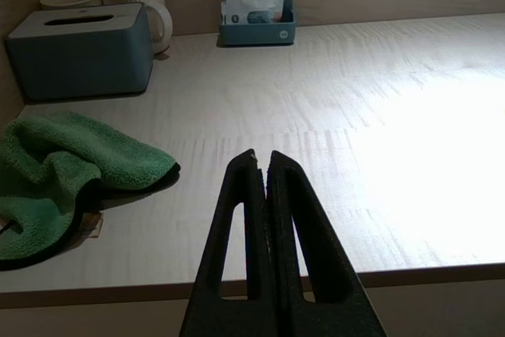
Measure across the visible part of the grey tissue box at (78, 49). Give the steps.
Physical size ~ 12.2 cm
Endpoints: (75, 8), (83, 96)
Size in the image = sqrt((83 - 75)**2 + (96 - 8)**2) = 88 px
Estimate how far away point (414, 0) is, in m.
0.73
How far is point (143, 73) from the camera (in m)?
0.58
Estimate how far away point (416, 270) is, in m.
0.34
